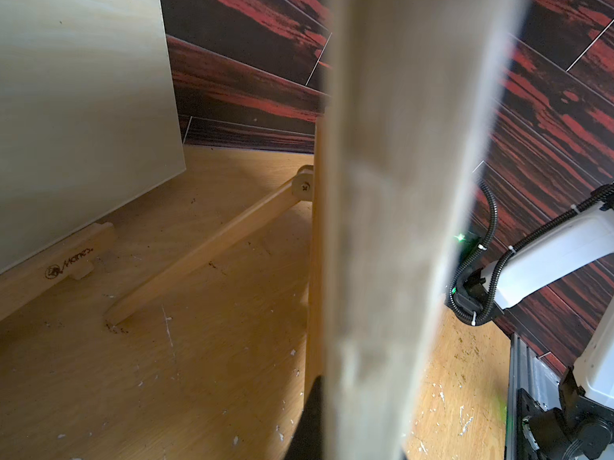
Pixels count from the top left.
> What is the depth value of pixel 72,72? Tell me briefly.
The camera is 23.4 centimeters from pixel 72,72.
> Please compute the straight-line distance between pixel 131,38 and pixel 35,70. Tell me briefly.
It comes to 9.4 centimeters.
> Range to pixel 35,70? Tell me briefly.
The camera is 21.2 centimeters from pixel 35,70.
> Give me the depth of pixel 131,38. Tell me briefly.
Somewhere near 27.6 centimeters.
> How far does pixel 552,450 lie from the point of view of this shot? Tell me briefly.
37.1 centimeters, roughly.
> Say which is nearer to the lens: pixel 119,405 or pixel 198,35. Tell me briefly.
Pixel 119,405 is nearer.
> Report the depth value at pixel 585,110. Tell me briefly.
About 49.5 centimeters from the camera.
